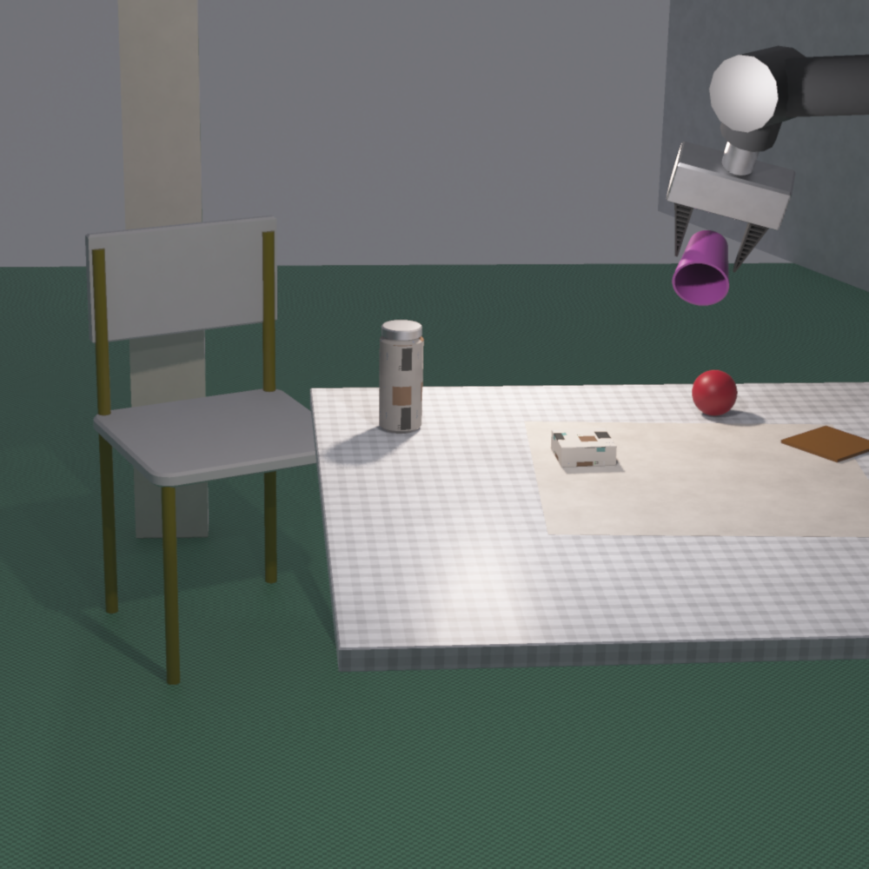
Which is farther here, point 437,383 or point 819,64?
point 437,383

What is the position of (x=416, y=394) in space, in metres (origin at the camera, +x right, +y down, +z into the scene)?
(-0.025, -0.056, 2.792)

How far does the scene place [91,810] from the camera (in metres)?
3.571

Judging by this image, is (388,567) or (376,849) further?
(376,849)

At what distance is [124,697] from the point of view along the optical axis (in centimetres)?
398.5

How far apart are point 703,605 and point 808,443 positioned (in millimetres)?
581

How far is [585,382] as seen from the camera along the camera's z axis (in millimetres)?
5949

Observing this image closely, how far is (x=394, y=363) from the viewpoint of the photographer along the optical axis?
2.768 m

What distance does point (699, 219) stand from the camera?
25.686ft

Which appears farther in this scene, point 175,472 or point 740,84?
point 175,472

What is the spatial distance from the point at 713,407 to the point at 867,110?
63.5 cm

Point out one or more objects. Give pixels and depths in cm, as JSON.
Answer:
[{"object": "ball", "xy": [714, 393], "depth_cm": 286.8}, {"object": "tile", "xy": [829, 443], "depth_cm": 278.8}]

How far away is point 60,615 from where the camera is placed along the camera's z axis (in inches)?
170.86

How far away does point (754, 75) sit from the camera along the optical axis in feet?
7.733

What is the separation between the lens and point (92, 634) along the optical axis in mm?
4253

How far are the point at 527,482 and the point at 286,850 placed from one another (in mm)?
1122

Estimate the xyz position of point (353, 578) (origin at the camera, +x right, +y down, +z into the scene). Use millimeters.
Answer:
(-95, 169, 2331)

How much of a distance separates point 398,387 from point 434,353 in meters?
3.425
